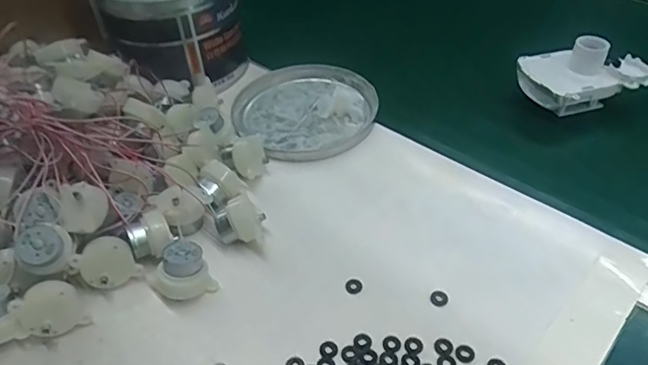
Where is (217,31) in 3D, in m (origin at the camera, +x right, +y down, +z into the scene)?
(-0.099, -0.140, 0.480)

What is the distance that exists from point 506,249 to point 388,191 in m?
0.09

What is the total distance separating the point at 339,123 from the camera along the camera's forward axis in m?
0.46

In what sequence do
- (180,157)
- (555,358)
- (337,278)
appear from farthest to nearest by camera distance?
(180,157) → (337,278) → (555,358)

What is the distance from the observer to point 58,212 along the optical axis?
32.7 cm

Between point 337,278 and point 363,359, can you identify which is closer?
point 363,359

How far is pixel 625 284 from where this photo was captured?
32.3cm

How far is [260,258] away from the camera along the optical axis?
0.35 m

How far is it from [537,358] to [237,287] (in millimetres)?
185

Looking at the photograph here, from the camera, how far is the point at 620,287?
0.32m

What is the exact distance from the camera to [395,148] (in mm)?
422

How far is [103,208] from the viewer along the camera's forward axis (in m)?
0.34

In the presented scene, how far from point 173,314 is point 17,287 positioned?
0.10m

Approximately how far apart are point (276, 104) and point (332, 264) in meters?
0.20

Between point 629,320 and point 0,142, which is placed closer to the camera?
point 629,320

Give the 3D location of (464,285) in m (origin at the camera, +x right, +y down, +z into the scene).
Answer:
(0.089, 0.065, 0.328)

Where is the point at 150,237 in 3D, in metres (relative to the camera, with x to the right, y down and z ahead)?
(-0.114, 0.036, 0.339)

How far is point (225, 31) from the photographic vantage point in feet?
1.60

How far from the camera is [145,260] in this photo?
1.128ft

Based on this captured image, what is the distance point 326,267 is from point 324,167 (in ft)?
0.33

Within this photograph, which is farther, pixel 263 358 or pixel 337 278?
pixel 337 278

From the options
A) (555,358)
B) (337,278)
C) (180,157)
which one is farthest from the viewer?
(180,157)

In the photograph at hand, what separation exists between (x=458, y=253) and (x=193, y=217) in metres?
0.18
